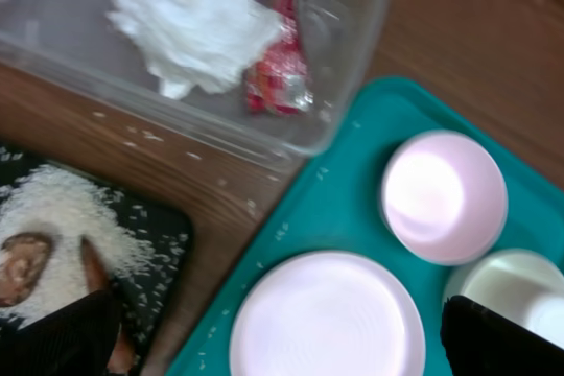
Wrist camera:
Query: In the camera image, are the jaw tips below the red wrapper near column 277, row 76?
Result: Yep.
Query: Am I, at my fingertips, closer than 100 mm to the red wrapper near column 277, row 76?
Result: Nope.
